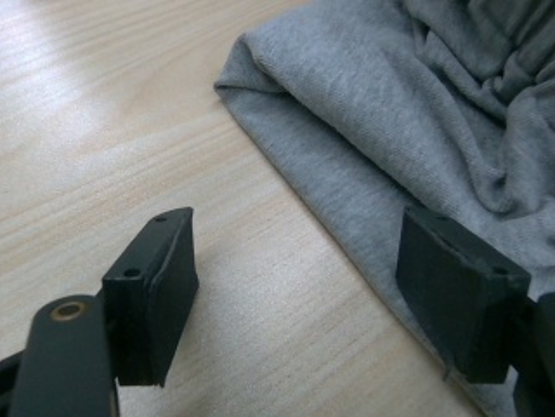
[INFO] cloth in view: yes
